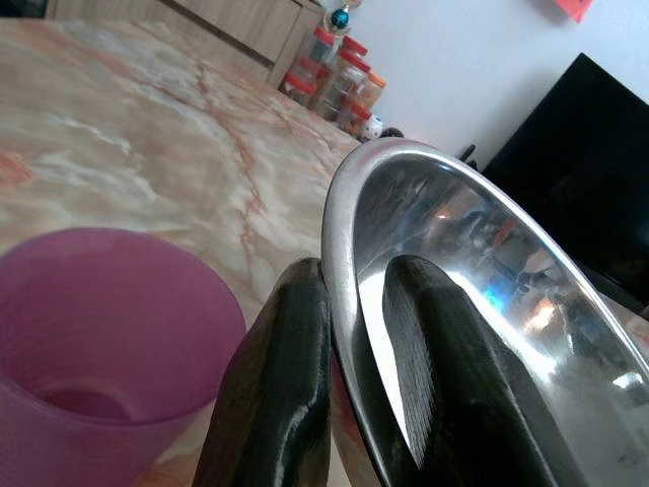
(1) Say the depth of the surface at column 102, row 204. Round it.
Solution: 29 centimeters
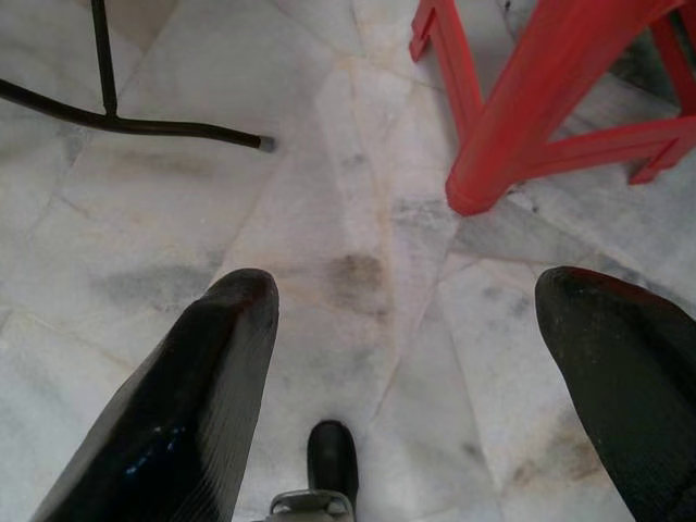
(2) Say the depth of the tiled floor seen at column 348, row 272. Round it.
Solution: 70 centimeters
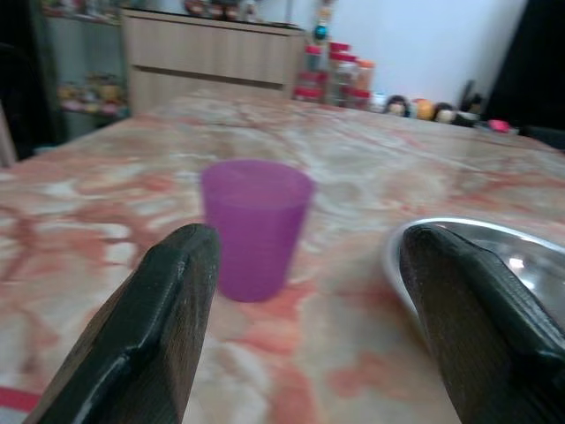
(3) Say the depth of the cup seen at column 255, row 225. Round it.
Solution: 21 centimeters
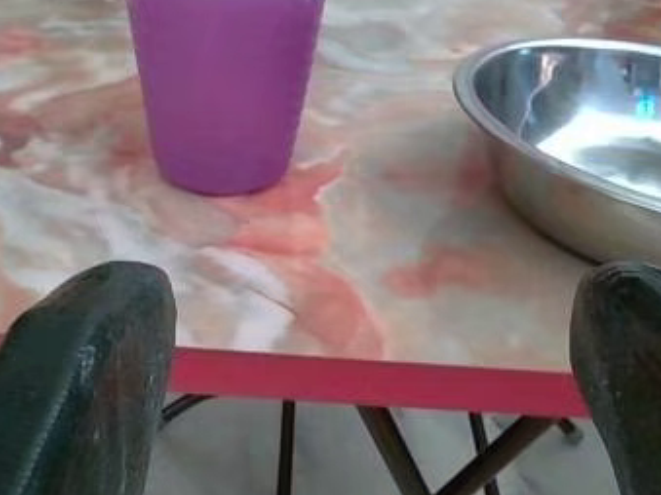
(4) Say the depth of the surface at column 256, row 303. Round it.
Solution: 25 centimeters
